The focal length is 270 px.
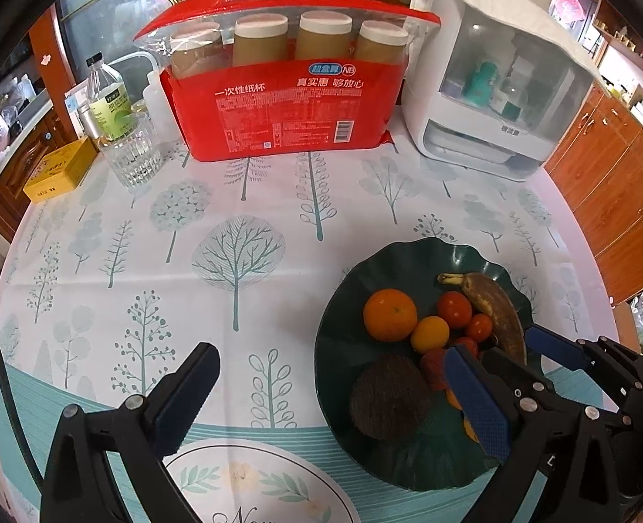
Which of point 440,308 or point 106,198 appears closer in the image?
point 440,308

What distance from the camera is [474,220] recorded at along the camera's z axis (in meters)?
0.314

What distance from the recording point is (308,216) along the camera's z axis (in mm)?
298

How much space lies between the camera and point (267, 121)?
0.288 metres

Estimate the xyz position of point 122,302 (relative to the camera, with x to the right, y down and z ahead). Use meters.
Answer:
(-0.220, 0.043, 0.232)

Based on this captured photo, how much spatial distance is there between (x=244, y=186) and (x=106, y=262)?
8.09 inches

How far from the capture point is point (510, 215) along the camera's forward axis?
1.071 feet

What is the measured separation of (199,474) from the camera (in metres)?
0.162

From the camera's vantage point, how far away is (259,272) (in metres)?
0.261

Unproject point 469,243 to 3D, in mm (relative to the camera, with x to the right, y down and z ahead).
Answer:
(183, -24, 295)

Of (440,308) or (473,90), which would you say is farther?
(473,90)

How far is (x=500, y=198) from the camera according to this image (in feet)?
1.125

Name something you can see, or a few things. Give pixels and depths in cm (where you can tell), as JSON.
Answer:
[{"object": "water bottle", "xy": [108, 100]}, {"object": "white lidded storage box", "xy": [496, 92], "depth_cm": 25.0}, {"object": "glass", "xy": [134, 153]}, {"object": "yellow box", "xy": [59, 170]}]

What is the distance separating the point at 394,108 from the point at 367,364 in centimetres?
44.7

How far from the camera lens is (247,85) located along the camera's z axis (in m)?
0.233

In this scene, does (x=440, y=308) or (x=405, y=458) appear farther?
(x=440, y=308)

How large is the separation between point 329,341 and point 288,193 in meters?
0.184

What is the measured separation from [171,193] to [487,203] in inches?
17.48
